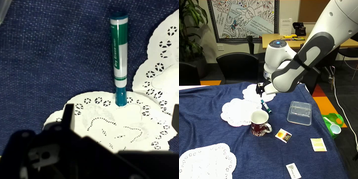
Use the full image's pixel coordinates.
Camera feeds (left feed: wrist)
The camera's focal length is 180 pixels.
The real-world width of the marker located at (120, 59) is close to two centimetres.
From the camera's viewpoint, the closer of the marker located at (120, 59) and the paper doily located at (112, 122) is the marker.
